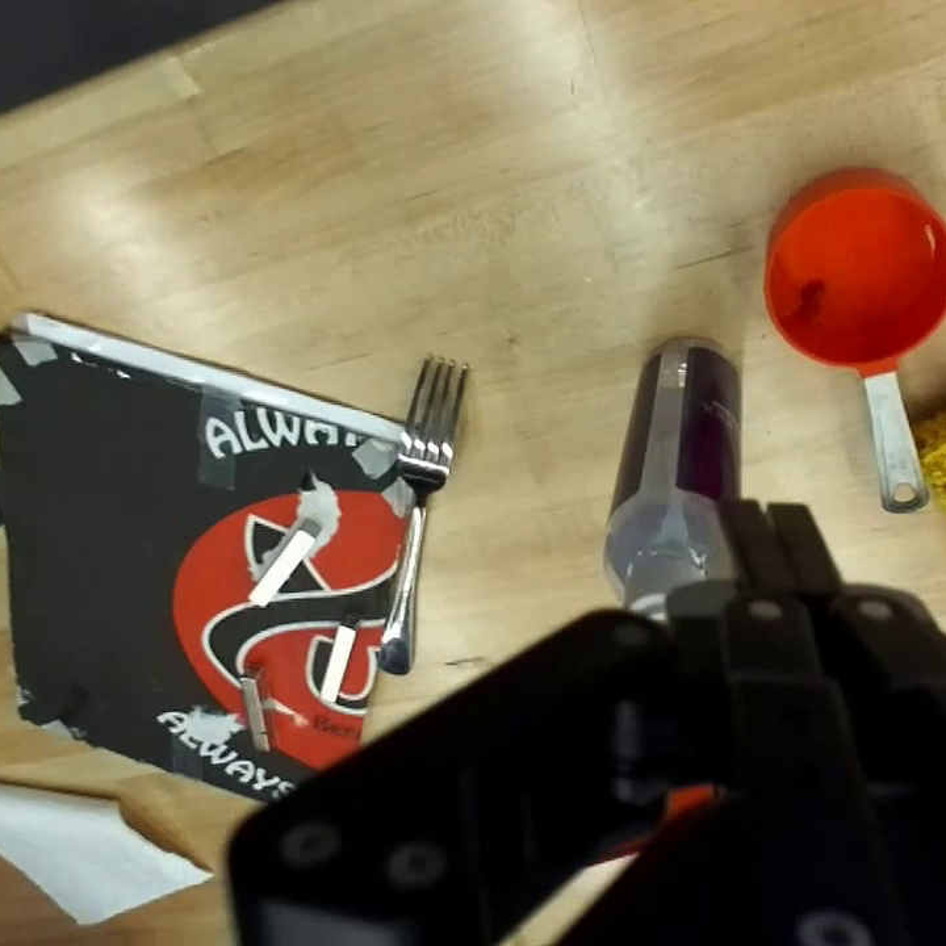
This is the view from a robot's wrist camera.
If this photo were flipped left to right, would the black-and-red folder appear to the right or left of the red measuring cup? -> right
Trading the positions of the black-and-red folder and the red measuring cup, which of them, the red measuring cup or the black-and-red folder, moves to the left? -> the red measuring cup
If the screen darkens row by row starting at the top, which of the red measuring cup or the black-and-red folder goes dark first? -> the red measuring cup
If a loop walks image rows from top to bottom, which of the red measuring cup or the black-and-red folder does it hit first? -> the red measuring cup
